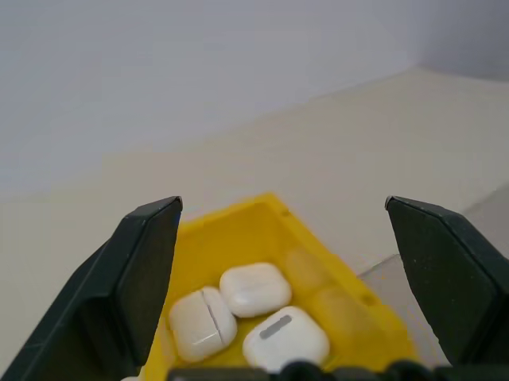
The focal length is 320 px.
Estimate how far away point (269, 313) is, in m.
0.227
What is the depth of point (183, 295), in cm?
22.9
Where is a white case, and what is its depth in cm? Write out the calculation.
Pixel: (255, 289)
Edge pixels: (224, 297), (285, 280)
Span in the image = sqrt((285 - 224)^2 + (297 - 280)^2) = 63 px
Actual span ≈ 4.6 cm
Distance from the camera = focal length * actual span / span in the image = 320 * 4.6 / 63 = 23.4 cm
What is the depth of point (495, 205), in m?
0.314
